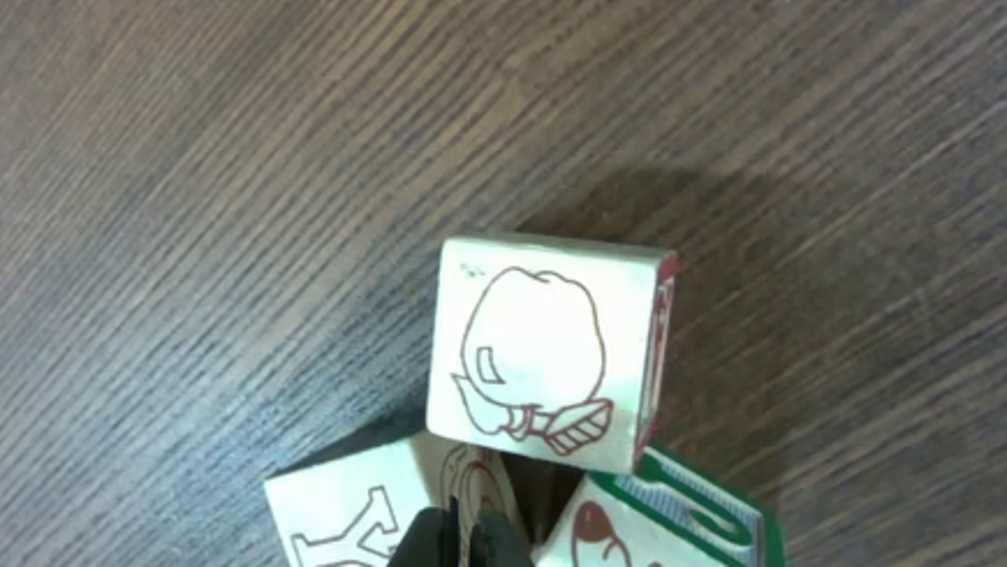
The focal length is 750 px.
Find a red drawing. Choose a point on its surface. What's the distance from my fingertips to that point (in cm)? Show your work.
Where the fingertips would meet: pixel (461, 544), depth ≈ 9.5 cm
Red drawing: pixel (528, 383), depth ≈ 10.3 cm
Ahead = object depth - fingertip depth = 10.3 - 9.5 = 0.8 cm
Right of the fingertips ≈ 0.9 cm
Down from the fingertips ≈ -1.9 cm
Total distance = √(ahead² + right² + down²) = √(0.8² + 0.9² + (-1.9)²) = 2.2 cm
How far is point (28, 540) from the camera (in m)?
0.184
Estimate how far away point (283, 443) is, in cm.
15.5
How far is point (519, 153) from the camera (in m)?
0.133
